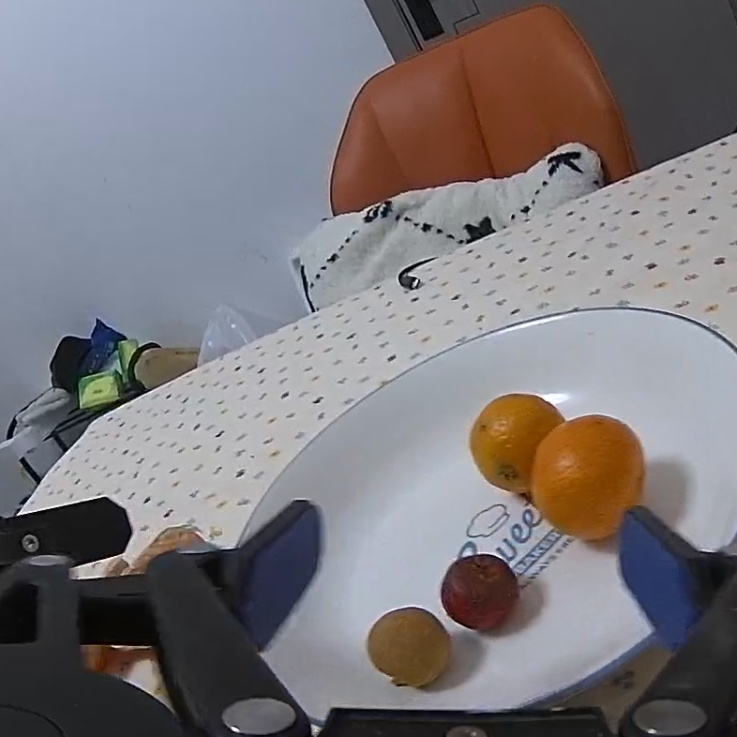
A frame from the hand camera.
Q1. width of the small dark red fruit at [480, 589] in m?
A1. about 0.024 meters

Q2. Could you estimate how far the small dark red fruit at [480, 589] is from the camera in m?
A2. about 0.208 meters

Q3. Give me the range from the camera to the white plate at [397, 488]. Use m.
A3. about 0.301 meters

